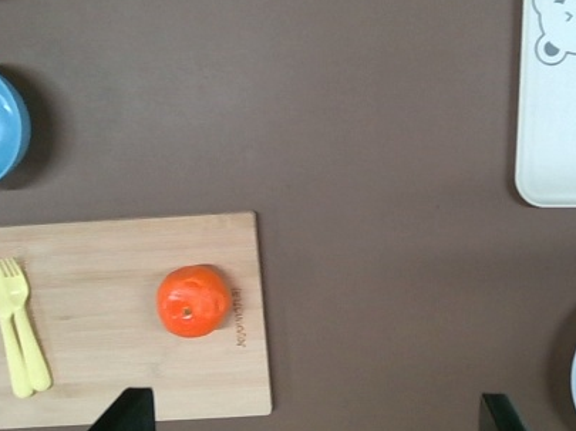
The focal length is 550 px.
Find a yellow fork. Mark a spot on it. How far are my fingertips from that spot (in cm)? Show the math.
Where the fingertips would meet: pixel (318, 423), depth: about 16.4 cm
Yellow fork: pixel (17, 286), depth: about 60.9 cm
Forward = object depth - fingertip depth = 60.9 - 16.4 = 44.5 cm
Right of the fingertips: about -36.3 cm
Down from the fingertips: about 1.7 cm
Straight-line distance = sqrt(forward^2 + right^2 + down^2) = sqrt(44.5^2 + (-36.3)^2 + 1.7^2) = 57.5 cm
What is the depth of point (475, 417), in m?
0.66
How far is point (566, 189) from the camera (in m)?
0.61
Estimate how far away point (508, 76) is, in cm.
59.8
